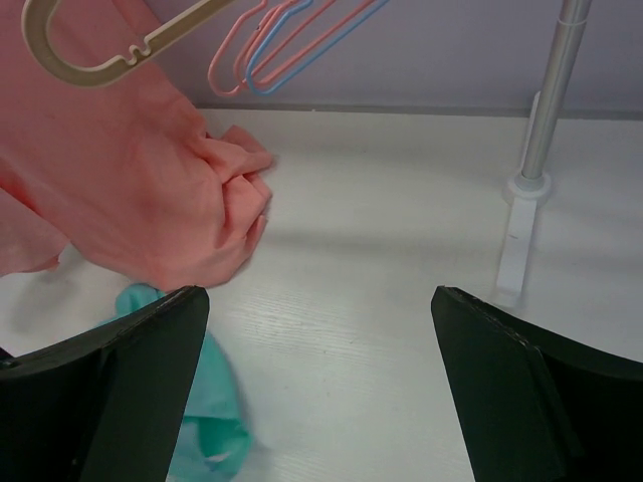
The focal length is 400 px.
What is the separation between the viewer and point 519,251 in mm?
492

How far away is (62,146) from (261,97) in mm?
380

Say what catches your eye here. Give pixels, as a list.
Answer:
- hanger [266, 90]
- pink hangers [227, 85]

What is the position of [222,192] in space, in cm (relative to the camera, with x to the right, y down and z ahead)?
(-15.6, -7.7, 64.8)

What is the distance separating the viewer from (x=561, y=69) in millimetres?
382

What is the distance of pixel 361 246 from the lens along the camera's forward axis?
566 millimetres

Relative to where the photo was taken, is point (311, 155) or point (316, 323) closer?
point (316, 323)

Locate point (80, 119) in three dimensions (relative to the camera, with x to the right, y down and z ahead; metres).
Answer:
(-0.335, -0.169, 0.554)

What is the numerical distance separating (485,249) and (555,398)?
1.596 feet

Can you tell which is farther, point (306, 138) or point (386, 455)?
point (306, 138)

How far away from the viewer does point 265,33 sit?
0.914 feet

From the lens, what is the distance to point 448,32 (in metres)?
0.579

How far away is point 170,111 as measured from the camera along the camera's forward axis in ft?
2.380

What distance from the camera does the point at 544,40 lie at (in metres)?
0.551

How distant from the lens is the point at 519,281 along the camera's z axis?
0.471 meters

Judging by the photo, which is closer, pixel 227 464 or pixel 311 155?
pixel 227 464

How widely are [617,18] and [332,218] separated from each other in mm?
456

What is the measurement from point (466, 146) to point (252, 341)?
438mm
